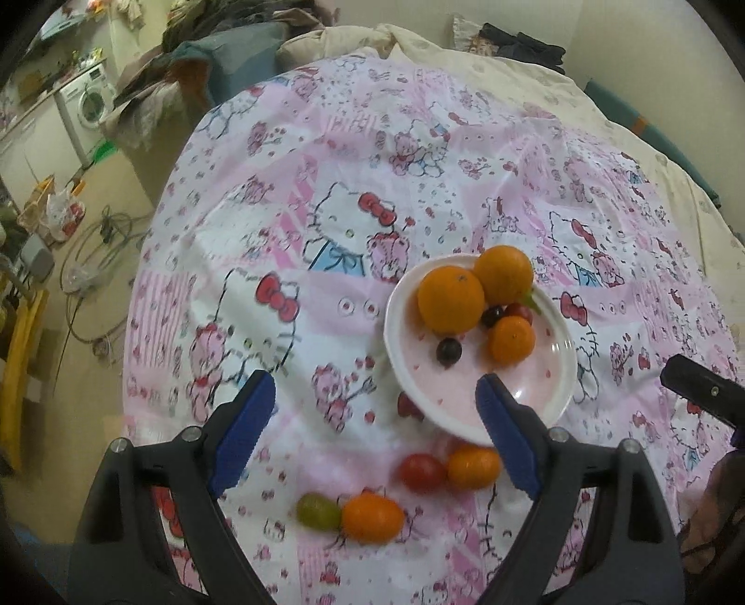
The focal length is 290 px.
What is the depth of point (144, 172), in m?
0.534
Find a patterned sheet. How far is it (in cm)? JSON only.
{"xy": [348, 171], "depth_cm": 34.1}
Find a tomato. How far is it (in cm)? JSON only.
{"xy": [423, 473], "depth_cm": 17.8}
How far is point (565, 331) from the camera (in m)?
0.252
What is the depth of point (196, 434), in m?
0.066
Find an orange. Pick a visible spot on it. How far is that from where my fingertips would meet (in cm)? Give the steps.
Where the fingertips would meet: pixel (373, 373), depth ~ 13.1 cm
Orange: pixel (451, 303), depth ~ 23.2 cm
Ahead = object depth - fingertip depth = 23.2 - 13.1 = 10.1 cm
Right of the fingertips ~ 6.4 cm
Down from the fingertips ~ -3.1 cm
Total distance = sqrt(ahead**2 + right**2 + down**2) = sqrt(10.1**2 + 6.4**2 + (-3.1)**2) = 12.4 cm
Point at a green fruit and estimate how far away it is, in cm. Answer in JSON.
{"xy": [319, 513], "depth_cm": 15.0}
